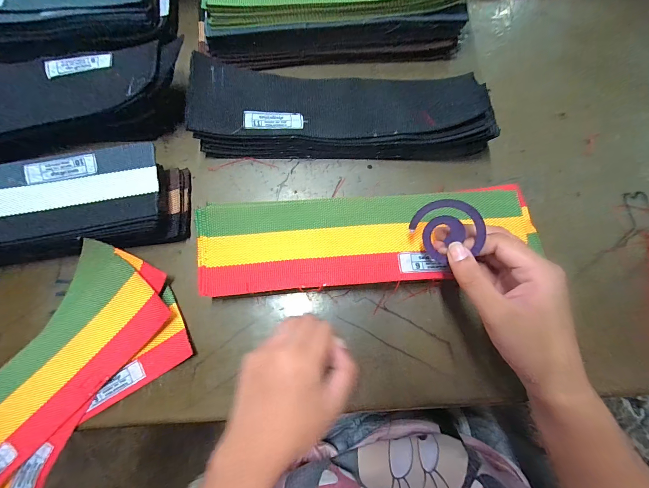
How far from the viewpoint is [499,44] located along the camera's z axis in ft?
1.186

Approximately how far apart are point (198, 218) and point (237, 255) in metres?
0.048

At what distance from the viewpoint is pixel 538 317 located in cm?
19.3

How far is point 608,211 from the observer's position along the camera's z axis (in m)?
0.308

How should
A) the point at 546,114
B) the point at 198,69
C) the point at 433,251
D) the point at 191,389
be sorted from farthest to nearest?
the point at 546,114
the point at 198,69
the point at 191,389
the point at 433,251

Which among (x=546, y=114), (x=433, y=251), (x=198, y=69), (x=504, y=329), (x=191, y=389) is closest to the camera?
(x=504, y=329)

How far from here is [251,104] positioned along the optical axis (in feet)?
1.006

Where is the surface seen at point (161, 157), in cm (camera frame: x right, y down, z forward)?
(-17.9, -9.4, 31.9)

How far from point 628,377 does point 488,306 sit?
215mm

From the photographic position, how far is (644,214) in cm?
30.3

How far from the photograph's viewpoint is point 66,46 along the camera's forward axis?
34.4 cm

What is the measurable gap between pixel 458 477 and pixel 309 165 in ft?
1.097

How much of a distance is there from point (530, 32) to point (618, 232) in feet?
0.884

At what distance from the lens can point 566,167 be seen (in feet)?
1.028

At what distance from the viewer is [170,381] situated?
0.269 metres

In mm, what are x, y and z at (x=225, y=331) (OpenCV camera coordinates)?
(-95, 84, 279)

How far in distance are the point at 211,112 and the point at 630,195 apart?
44.7cm

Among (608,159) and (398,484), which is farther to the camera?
(608,159)

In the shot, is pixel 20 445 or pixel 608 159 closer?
pixel 20 445

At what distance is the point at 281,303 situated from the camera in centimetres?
28.4

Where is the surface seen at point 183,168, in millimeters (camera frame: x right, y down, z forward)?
(-151, -81, 313)

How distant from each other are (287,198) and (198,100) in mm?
130

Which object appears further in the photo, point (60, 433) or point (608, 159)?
point (608, 159)
